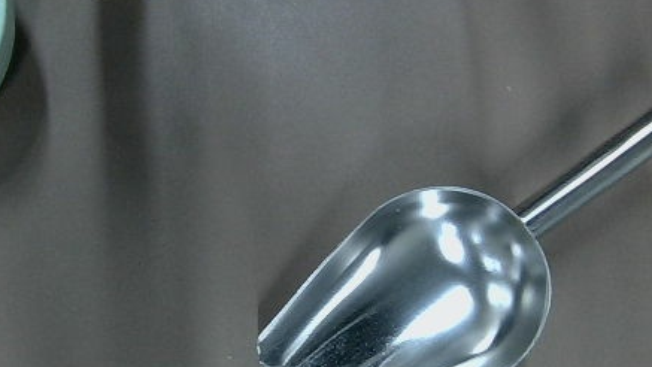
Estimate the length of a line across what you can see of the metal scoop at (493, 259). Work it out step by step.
Actual size ≈ 7.9 cm
Opposite edges: (458, 188), (535, 341)
Size in the image = √((535 − 458)² + (341 − 188)²) = 171 px
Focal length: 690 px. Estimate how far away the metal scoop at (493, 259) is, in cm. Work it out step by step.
Distance = focal length × actual size / size in the image = 690 × 7.9 / 171 = 31.9 cm
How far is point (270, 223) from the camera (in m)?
0.363
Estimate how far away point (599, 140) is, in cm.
35.9
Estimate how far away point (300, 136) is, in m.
0.364
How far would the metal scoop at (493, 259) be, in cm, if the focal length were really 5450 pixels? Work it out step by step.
Distance = focal length × actual size / size in the image = 5450 × 7.9 / 171 = 251.8 cm
